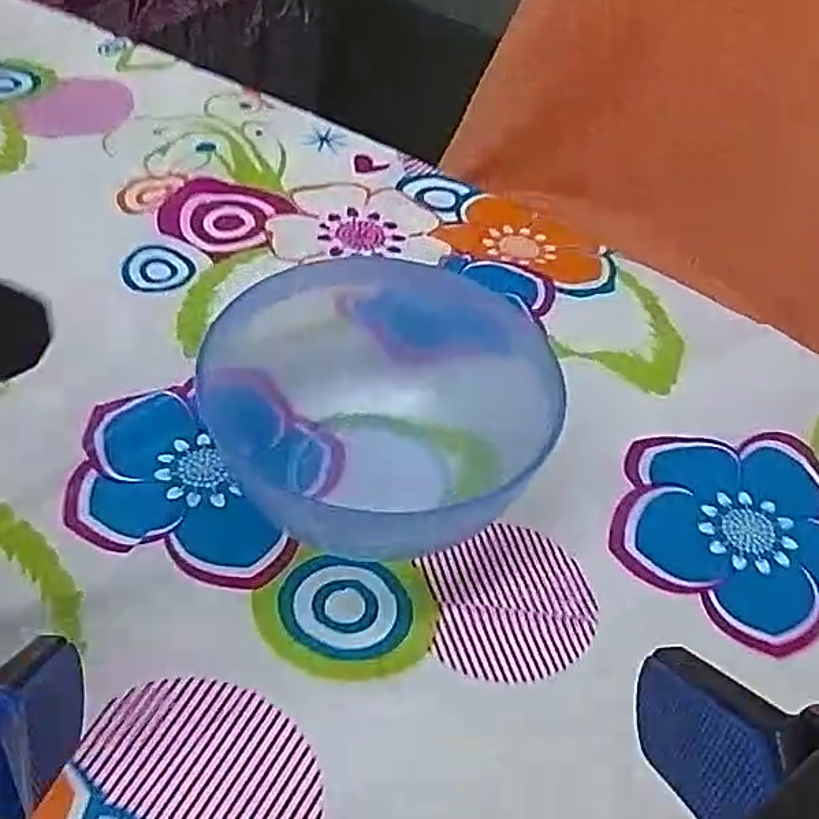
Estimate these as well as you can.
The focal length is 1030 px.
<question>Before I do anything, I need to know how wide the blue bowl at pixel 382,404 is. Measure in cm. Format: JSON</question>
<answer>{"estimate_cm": 10.1}</answer>
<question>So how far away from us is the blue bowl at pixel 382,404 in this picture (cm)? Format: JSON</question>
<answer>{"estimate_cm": 33.6}</answer>
